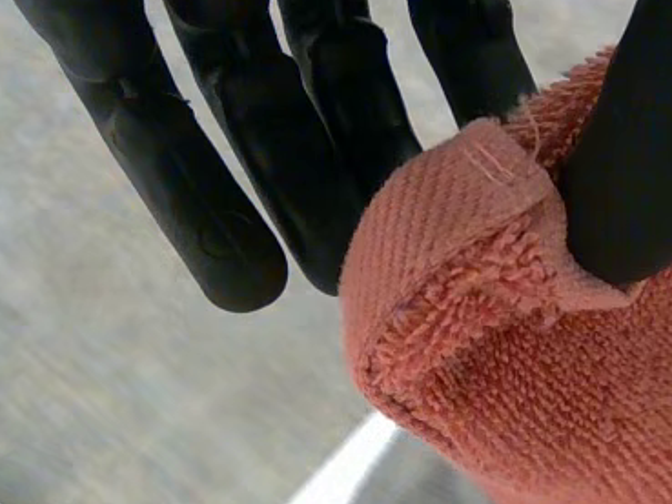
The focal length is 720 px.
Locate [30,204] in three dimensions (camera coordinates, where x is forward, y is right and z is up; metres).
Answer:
(0.565, -0.225, 0.034)

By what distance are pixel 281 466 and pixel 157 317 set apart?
171 mm

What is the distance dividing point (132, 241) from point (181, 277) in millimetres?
46

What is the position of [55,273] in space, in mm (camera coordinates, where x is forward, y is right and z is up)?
(574, -212, -18)

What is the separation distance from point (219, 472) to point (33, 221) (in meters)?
0.252

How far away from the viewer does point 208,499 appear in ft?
2.040

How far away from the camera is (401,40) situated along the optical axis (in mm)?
618

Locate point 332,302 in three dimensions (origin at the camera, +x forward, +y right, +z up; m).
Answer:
(0.627, -0.002, -0.045)

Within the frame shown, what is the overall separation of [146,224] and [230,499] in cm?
24.7

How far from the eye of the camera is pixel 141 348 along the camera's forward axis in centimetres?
59.5

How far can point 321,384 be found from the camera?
24.93 inches

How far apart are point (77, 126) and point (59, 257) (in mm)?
100

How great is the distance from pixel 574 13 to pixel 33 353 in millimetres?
545

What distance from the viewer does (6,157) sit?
558mm

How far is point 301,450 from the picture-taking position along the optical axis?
0.636m

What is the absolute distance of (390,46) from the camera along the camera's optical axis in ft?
2.022

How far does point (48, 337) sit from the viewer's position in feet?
1.897

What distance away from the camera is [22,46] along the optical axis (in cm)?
55.2
